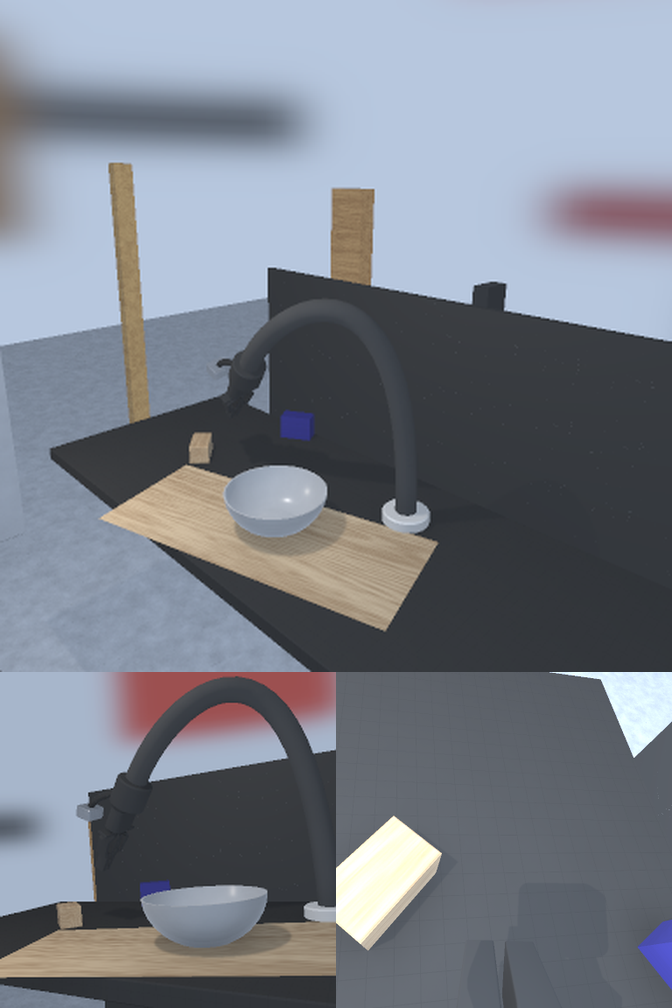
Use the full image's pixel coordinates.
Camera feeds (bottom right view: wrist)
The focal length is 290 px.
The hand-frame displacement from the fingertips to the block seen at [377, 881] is 6.5 cm to the left, 0.1 cm up and 7.6 cm forward.
